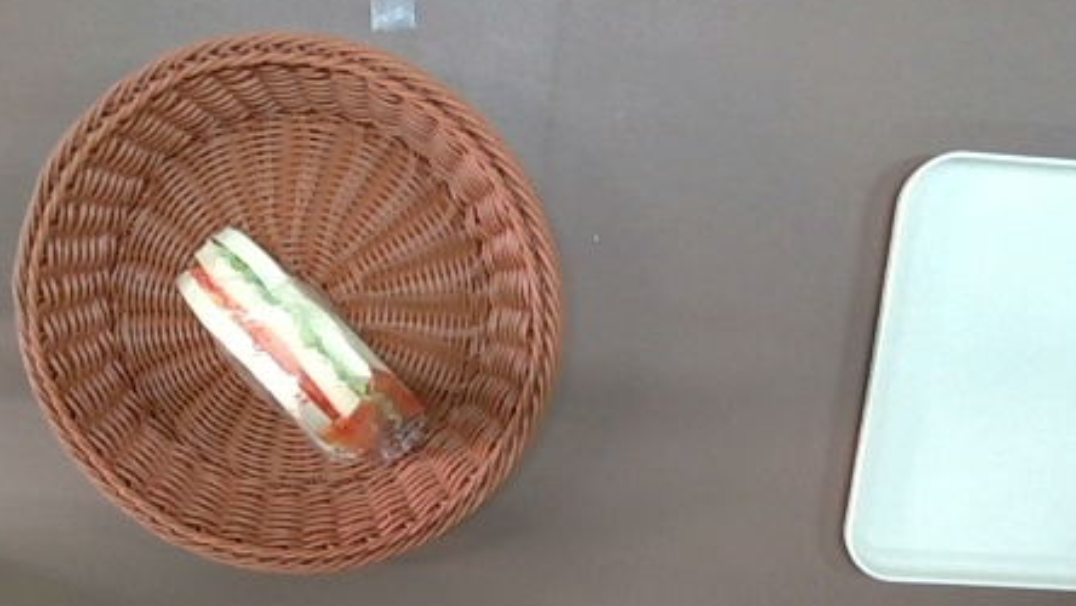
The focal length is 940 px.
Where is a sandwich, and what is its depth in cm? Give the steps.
Position in the image: (270, 323)
Edge pixels: (263, 387), (336, 316)
Apparent span = sqrt((336 - 263)^2 + (387 - 316)^2) = 102 px
Actual span ≈ 5.1 cm
Depth = focal length * actual span / apparent span = 940 * 5.1 / 102 = 47.0 cm
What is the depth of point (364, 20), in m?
0.53
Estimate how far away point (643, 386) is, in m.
0.57
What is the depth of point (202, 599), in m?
0.60
